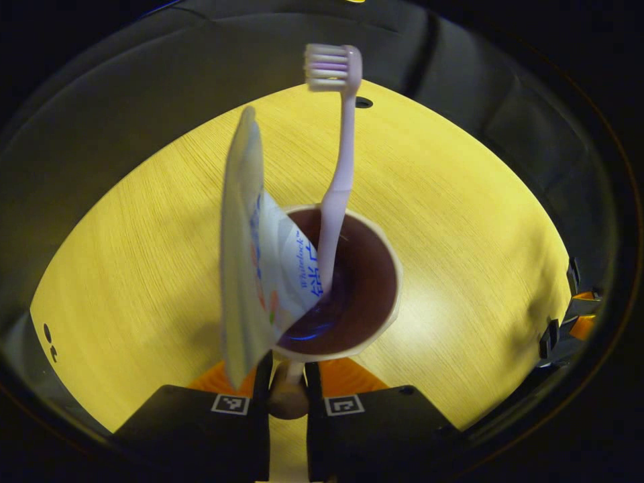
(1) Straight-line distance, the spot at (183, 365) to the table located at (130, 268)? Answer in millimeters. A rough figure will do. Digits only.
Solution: 143
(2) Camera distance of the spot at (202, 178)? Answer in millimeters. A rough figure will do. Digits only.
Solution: 224
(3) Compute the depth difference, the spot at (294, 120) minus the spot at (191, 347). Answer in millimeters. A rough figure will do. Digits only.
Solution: 116
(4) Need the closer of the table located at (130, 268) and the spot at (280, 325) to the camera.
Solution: spot at (280, 325)
